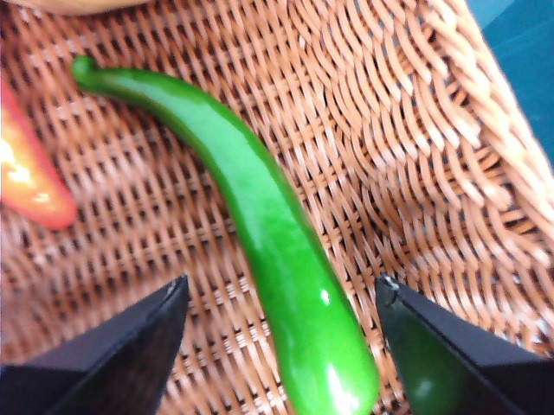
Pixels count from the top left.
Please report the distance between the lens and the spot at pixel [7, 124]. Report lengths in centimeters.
12.6 centimeters
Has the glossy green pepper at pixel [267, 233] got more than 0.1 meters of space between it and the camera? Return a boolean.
true
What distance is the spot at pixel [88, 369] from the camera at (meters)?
0.068 meters
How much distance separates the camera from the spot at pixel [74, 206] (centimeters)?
14.6 centimeters
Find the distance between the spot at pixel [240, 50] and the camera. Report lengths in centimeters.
16.6 centimeters
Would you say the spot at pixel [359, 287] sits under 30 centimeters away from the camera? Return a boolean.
true
